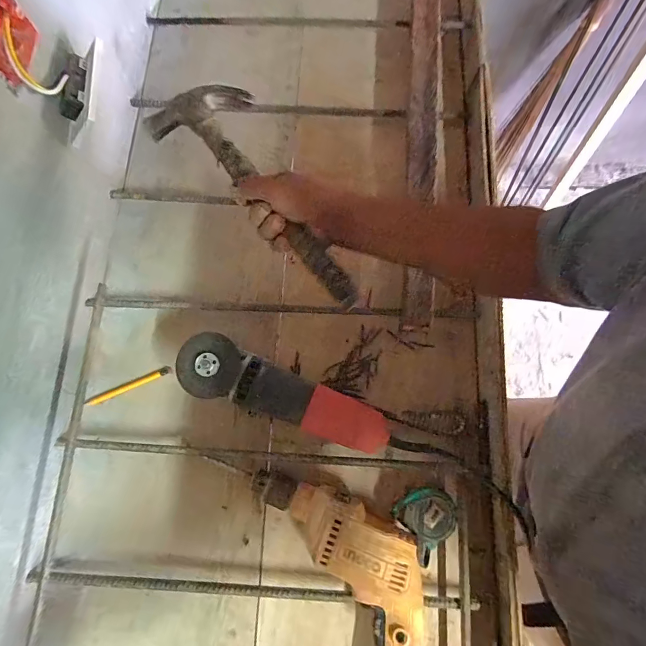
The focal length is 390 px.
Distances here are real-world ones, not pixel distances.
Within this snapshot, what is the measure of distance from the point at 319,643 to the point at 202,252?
1.857 feet

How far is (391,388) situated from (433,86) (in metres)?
0.48

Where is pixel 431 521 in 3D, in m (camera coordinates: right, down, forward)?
(0.140, 0.255, 0.503)

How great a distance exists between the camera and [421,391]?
1.898ft

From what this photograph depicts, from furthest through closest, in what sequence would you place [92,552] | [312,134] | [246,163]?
[312,134] > [92,552] > [246,163]

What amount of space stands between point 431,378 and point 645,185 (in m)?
0.35

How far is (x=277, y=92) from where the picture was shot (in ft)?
2.45

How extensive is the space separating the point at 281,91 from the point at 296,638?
879 mm

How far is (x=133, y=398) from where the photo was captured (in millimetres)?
560

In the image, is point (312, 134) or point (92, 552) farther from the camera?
point (312, 134)

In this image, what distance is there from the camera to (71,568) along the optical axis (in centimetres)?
50.5

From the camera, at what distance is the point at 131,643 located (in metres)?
0.49

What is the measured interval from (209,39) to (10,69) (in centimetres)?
39.4

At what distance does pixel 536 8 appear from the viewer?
1.04 m

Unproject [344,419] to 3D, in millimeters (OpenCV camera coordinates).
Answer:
(29, 126, 510)

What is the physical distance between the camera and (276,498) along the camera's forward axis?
509mm

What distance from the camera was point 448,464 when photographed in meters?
0.52

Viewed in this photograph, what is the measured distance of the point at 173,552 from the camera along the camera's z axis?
0.52m

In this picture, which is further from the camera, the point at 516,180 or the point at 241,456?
the point at 516,180

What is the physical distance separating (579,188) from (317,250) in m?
1.58

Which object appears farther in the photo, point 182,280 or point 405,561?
point 182,280

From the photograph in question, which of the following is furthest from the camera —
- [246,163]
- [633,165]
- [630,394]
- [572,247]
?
[633,165]

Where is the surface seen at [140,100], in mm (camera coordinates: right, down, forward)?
(-308, -375, 660)
